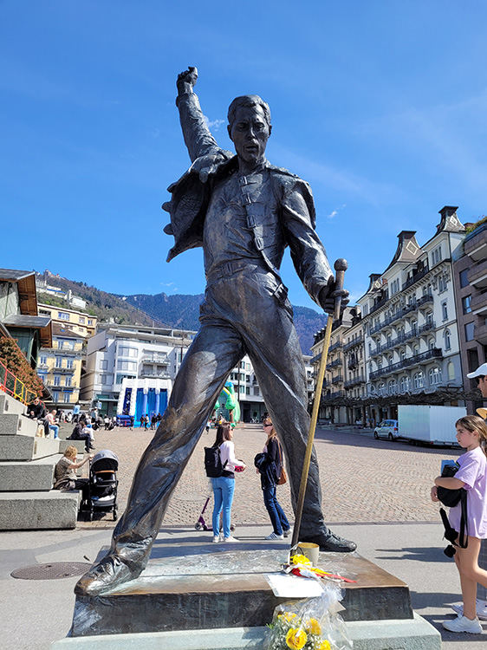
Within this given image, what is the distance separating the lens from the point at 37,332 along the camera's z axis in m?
30.2

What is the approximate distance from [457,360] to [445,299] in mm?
5260

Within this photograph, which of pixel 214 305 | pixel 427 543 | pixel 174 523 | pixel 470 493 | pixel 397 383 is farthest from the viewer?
pixel 397 383

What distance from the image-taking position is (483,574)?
12.1 feet

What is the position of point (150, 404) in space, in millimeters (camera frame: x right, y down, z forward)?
(-9403, 8003, 50469)

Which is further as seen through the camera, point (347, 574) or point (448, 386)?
point (448, 386)

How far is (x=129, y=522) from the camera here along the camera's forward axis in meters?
2.62

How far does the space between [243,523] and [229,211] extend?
19.9 feet

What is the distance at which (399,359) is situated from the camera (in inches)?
2019

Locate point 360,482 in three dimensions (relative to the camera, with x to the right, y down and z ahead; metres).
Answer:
(3.02, 4.08, 12.97)

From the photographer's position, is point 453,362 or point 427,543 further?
point 453,362

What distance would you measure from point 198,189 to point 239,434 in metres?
35.3

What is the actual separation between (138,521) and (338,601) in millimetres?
1072

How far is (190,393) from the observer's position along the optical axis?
2.90 metres

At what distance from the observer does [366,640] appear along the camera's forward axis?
2299 mm

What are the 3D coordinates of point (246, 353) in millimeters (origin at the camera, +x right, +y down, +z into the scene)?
(20, 187, 3314)

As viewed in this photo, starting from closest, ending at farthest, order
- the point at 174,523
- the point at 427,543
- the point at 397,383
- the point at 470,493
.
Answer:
1. the point at 470,493
2. the point at 427,543
3. the point at 174,523
4. the point at 397,383

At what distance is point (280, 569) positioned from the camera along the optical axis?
105 inches

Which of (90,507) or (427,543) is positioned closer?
(427,543)

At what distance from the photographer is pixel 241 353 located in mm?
3275

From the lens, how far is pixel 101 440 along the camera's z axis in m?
27.1

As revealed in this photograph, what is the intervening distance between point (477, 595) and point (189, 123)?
478cm

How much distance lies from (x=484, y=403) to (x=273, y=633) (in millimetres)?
33778
